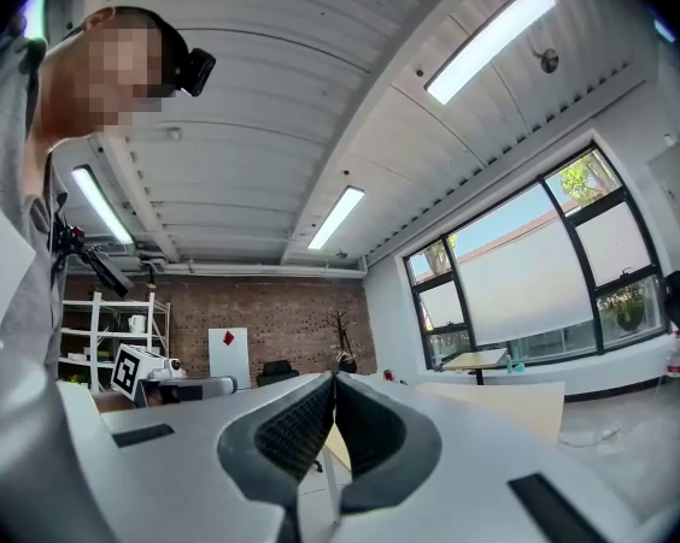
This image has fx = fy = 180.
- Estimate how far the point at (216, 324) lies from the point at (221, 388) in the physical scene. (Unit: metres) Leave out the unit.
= 3.09
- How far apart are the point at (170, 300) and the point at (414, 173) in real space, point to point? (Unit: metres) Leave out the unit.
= 4.05
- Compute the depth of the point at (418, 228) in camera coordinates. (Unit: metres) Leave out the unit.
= 2.85
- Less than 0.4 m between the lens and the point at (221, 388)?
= Yes
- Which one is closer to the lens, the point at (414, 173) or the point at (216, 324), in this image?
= point at (414, 173)
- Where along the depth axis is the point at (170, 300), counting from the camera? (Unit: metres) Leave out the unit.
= 2.34
